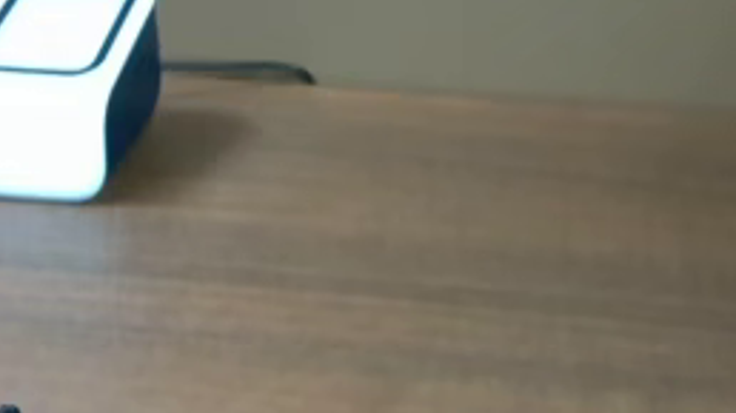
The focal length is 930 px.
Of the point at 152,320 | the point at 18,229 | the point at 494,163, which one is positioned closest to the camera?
the point at 152,320

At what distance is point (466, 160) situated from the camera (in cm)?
55.5

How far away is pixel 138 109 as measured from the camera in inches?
21.11

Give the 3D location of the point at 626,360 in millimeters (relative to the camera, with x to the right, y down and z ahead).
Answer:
(111, 66, 392)

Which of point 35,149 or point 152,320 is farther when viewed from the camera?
point 35,149

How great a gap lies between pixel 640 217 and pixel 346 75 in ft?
0.814

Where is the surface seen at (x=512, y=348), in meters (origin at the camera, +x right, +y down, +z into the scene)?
(0.063, 0.061, 0.401)

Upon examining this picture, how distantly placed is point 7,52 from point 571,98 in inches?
13.92

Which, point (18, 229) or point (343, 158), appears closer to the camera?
point (18, 229)

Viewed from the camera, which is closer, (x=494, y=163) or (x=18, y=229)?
(x=18, y=229)

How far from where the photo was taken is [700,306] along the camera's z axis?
0.425 metres

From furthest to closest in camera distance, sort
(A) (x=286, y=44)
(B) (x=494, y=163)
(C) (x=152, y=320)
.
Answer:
(A) (x=286, y=44) > (B) (x=494, y=163) > (C) (x=152, y=320)

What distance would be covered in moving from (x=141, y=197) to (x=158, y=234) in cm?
4.0

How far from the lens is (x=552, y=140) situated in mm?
578

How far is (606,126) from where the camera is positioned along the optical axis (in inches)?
23.43

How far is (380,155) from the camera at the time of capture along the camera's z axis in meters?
0.558

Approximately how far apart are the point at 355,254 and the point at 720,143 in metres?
0.264

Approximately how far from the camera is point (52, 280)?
450mm

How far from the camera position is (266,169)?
54.4 centimetres

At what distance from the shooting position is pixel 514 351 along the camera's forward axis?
0.399 metres

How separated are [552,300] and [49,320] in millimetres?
222

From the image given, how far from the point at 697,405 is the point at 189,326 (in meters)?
0.216

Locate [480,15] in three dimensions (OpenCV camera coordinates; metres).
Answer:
(0.077, -0.129, 0.615)
